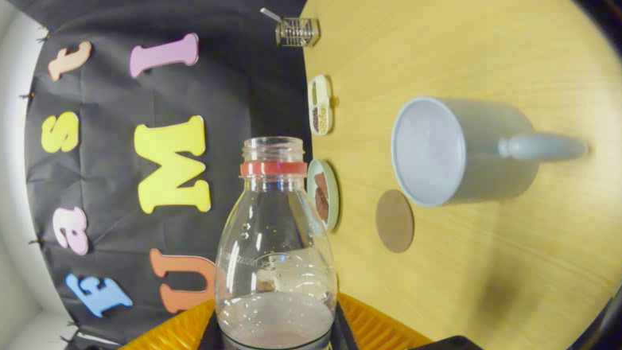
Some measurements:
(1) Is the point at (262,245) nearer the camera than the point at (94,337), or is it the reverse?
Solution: Should be the point at (262,245).
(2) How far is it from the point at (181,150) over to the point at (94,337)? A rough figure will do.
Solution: My estimate is 119 cm.
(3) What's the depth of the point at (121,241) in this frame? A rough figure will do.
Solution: It's about 78 cm away.
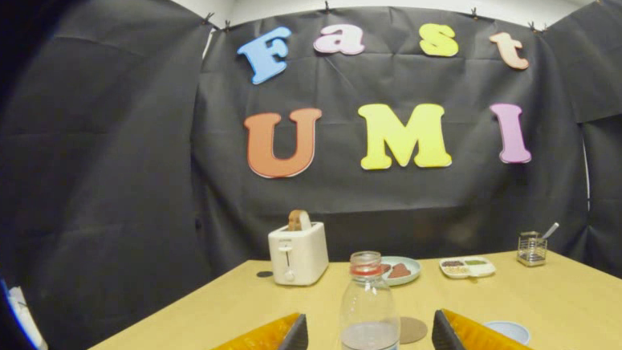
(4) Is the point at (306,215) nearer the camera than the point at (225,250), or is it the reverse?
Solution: Should be the point at (306,215).
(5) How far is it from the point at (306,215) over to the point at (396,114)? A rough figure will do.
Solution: My estimate is 55 cm.
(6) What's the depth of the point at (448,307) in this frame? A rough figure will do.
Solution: It's about 39 cm away.
